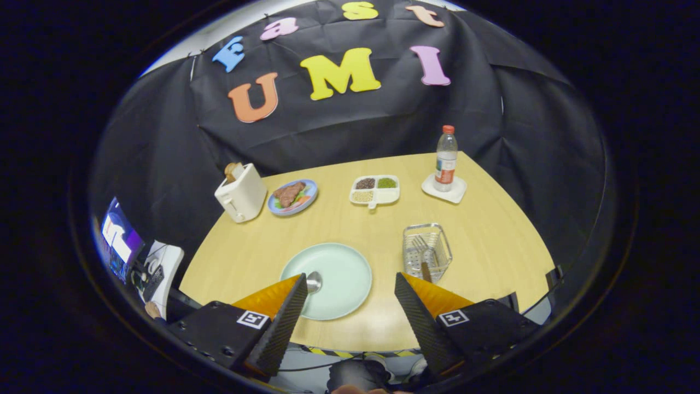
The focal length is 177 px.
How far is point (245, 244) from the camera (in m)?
0.454
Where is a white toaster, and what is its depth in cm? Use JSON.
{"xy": [241, 193], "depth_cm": 48.7}
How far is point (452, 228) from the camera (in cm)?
38.4
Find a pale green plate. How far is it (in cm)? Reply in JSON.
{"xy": [339, 273], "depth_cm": 33.7}
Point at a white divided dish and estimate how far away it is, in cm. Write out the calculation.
Position in the image: (375, 190)
Edges: (350, 192), (400, 192)
Size in pixels = 400 - 350 = 50 px
True size ≈ 15.8 cm
Distance = focal length · true size / size in pixels = 177 · 15.8 / 50 = 55.9 cm
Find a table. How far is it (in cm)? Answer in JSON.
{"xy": [492, 240], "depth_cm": 31.4}
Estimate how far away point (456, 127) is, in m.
0.750
